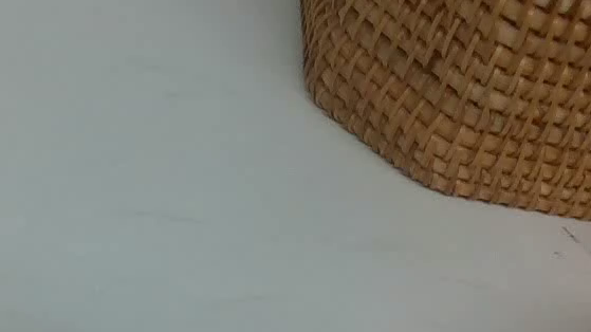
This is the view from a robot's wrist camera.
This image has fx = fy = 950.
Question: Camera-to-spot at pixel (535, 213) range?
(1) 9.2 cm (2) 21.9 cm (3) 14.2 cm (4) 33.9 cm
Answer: 4

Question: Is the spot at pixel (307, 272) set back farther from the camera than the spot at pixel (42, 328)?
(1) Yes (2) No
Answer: 1

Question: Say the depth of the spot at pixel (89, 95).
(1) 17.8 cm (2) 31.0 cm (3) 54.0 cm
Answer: 2

